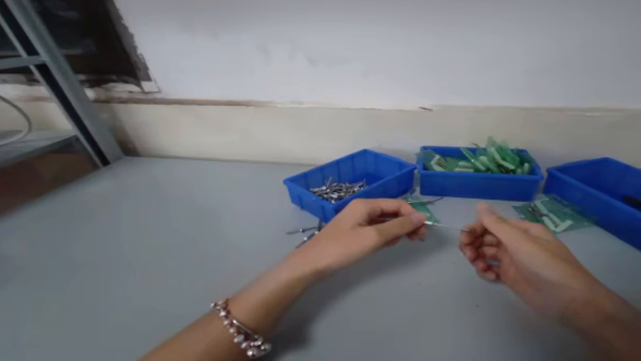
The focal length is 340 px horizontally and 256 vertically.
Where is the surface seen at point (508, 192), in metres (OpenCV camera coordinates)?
(0.232, 0.020, 0.394)

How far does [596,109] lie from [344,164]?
0.33 meters

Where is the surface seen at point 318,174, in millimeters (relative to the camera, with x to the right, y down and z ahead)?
(-2, -11, 444)

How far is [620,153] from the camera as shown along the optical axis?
1.243 feet

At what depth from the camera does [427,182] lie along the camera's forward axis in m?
0.41

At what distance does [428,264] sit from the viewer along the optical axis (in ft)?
1.05

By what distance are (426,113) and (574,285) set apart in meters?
0.32

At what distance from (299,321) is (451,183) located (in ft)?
0.84

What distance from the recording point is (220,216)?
1.992ft

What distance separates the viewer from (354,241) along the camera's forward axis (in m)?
0.25

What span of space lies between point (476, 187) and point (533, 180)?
0.07 m

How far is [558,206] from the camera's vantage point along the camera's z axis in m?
0.37

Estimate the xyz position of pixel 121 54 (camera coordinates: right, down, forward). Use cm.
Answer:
(-30.9, -26.0, 54.2)

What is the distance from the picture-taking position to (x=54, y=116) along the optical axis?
2.418ft

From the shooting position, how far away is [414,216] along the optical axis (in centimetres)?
26.4

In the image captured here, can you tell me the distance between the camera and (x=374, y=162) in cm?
46.8
